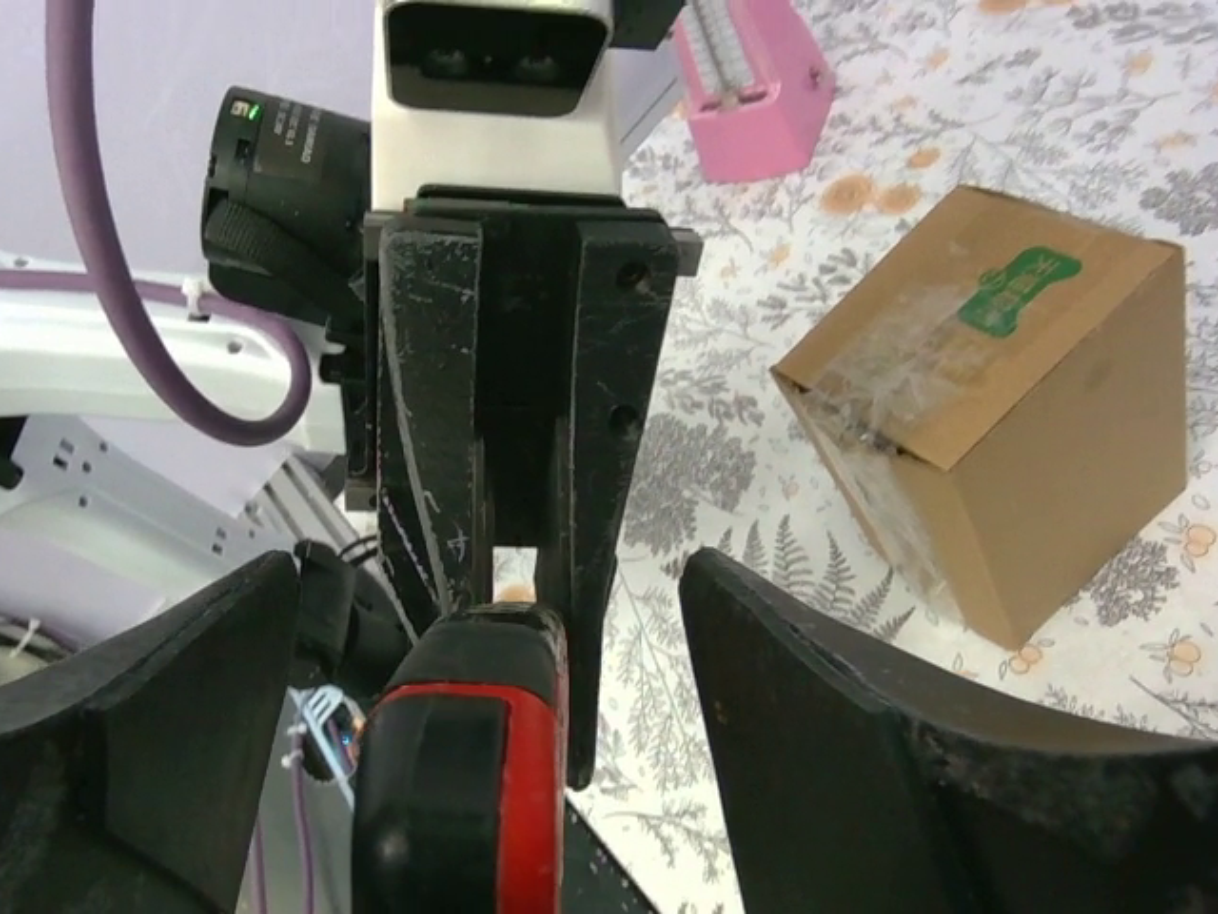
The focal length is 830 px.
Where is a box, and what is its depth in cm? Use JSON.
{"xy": [981, 385], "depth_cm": 30.3}
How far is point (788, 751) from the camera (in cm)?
9.8
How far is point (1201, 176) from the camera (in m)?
0.477
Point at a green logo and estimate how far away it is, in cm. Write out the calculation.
Pixel: (1009, 286)
Edges: (972, 327), (1054, 252)
Apparent span = √((1054 - 972)² + (327 - 252)²) = 111 px
Physical span ≈ 4.1 cm
Distance = focal length × physical span / apparent span = 830 × 4.1 / 111 = 30.7 cm
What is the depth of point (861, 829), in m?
0.079
